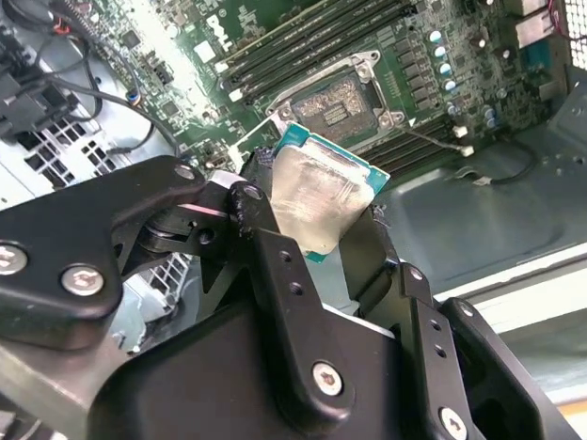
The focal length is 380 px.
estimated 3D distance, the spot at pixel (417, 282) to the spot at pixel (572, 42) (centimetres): 24.3
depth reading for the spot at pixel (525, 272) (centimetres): 22.1
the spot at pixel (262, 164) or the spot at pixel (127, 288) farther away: spot at pixel (127, 288)
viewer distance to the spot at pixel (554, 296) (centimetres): 22.8
